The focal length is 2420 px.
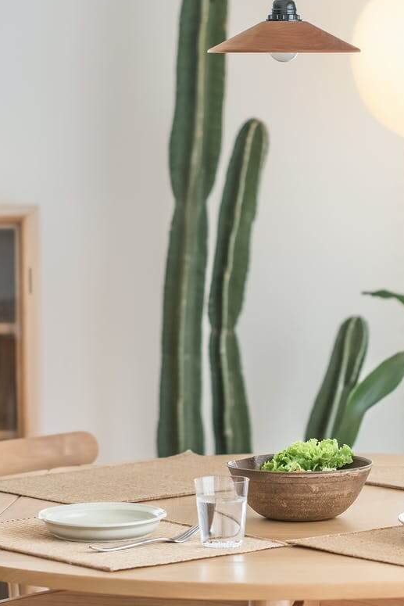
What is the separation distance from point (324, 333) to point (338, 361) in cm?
66

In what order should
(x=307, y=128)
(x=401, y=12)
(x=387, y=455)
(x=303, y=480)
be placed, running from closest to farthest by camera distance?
(x=303, y=480) < (x=387, y=455) < (x=401, y=12) < (x=307, y=128)

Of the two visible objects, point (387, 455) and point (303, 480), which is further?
point (387, 455)

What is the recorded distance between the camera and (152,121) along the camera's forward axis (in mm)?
6563

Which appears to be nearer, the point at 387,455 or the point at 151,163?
the point at 387,455

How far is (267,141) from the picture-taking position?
5920mm

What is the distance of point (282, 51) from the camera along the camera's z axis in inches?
153

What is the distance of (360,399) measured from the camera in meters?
5.47

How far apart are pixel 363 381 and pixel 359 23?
0.86m

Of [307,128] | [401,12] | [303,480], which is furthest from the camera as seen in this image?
[307,128]

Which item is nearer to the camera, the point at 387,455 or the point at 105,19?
the point at 387,455

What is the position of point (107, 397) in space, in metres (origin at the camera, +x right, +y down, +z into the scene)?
(-0.26, 0.26, 6.59)

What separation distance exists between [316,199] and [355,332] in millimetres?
745

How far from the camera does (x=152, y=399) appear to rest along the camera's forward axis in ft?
21.6

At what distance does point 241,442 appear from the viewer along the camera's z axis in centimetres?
595

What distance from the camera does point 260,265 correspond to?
21.4 ft

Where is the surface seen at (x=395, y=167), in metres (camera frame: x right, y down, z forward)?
(0.52, -0.36, 6.49)

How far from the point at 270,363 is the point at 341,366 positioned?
673 millimetres

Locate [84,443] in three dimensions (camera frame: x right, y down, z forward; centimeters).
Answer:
(-24, 28, 489)

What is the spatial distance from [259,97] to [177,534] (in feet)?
10.8

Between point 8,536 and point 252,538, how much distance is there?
13.3 inches

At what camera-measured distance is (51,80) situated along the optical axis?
6.59 metres

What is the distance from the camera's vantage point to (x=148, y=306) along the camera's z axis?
6572 mm
